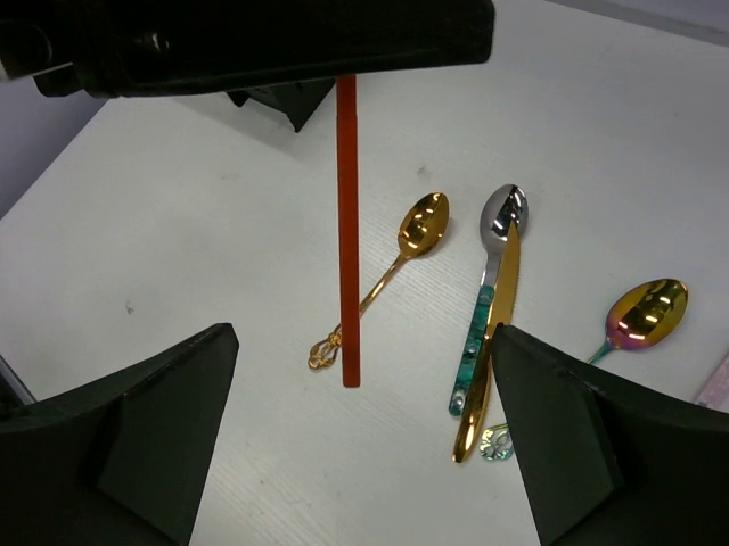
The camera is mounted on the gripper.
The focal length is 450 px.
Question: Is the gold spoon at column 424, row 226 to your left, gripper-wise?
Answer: no

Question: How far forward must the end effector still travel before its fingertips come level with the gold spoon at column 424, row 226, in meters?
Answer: approximately 0.223 m

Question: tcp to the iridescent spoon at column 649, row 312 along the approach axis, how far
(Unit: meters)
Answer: approximately 0.119 m

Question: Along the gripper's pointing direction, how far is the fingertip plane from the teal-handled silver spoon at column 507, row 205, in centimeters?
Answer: approximately 22.8 cm

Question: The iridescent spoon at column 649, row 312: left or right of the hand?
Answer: right

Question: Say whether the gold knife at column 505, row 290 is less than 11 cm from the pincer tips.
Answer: no

